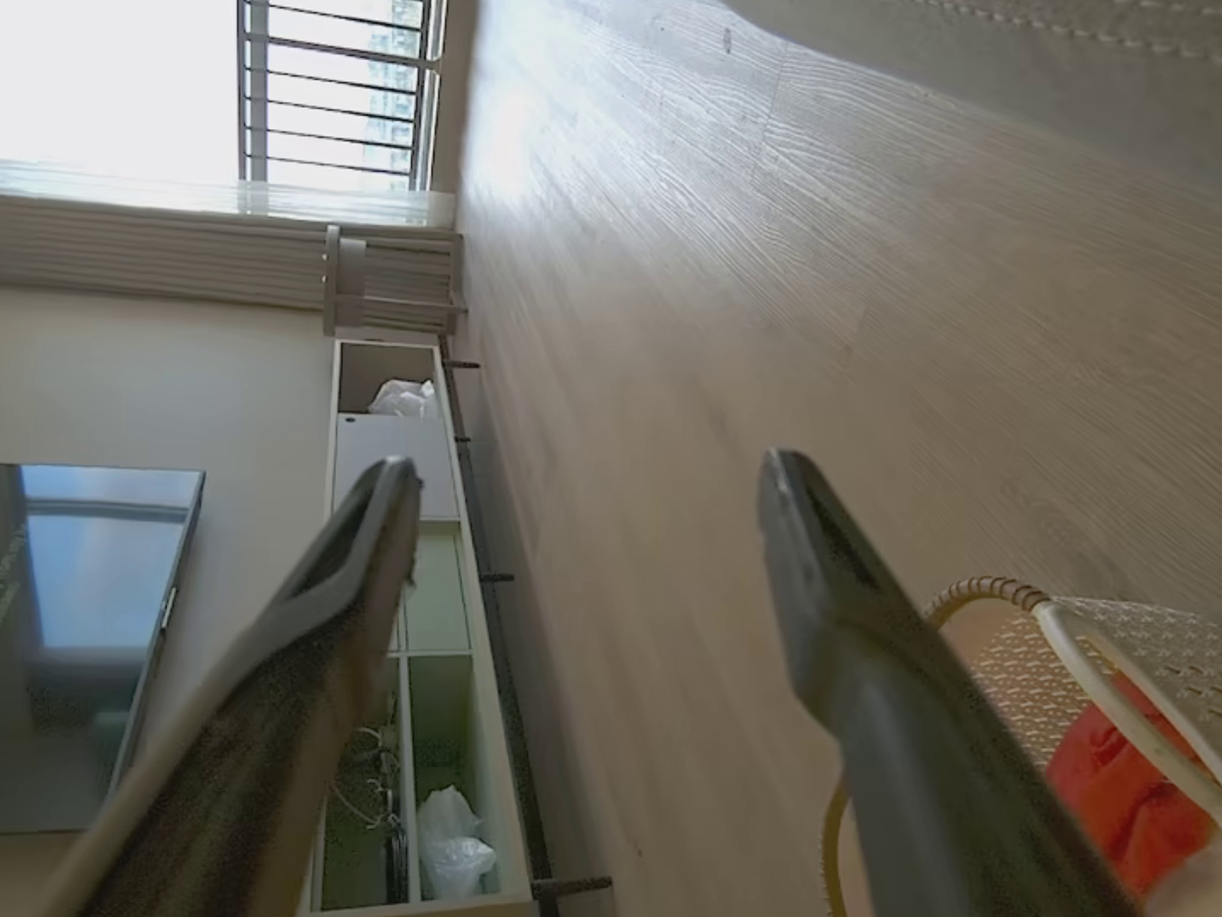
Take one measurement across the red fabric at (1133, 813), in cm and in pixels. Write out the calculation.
Physical size ~ 8.5 cm
Opposite edges: (1065, 736), (1179, 865)
Size in pixels = sqrt((1179 - 1065)**2 + (865 - 736)**2) = 172 px
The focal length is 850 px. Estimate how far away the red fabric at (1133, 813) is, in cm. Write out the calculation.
Depth = focal length * physical size / size in pixels = 850 * 8.5 / 172 = 42.0 cm
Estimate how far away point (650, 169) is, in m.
1.38
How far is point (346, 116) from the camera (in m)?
3.75
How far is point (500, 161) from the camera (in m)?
2.79
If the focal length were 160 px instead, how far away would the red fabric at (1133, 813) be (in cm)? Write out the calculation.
Depth = focal length * physical size / size in pixels = 160 * 8.5 / 172 = 7.9 cm
